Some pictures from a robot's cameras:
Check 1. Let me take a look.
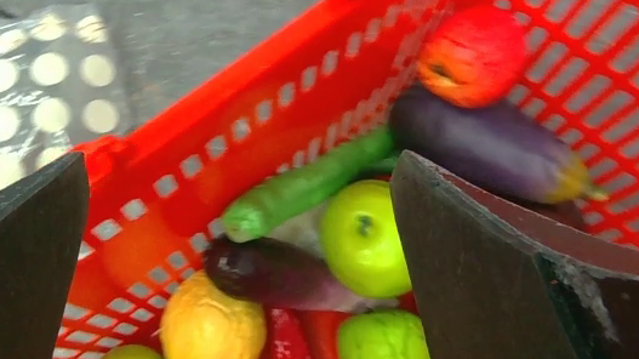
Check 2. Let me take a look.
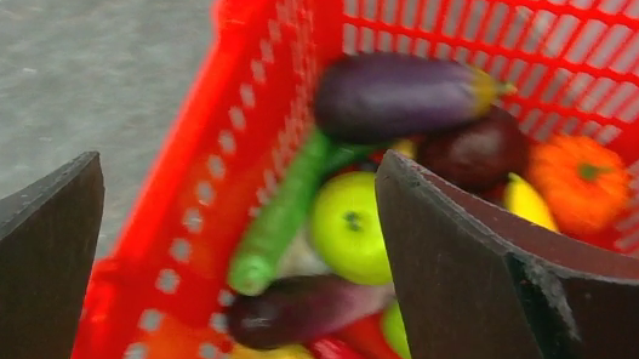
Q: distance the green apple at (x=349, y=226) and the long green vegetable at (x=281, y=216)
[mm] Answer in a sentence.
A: It comes to 45 mm.
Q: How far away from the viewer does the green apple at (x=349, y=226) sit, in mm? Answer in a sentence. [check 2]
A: I'd say 339 mm.
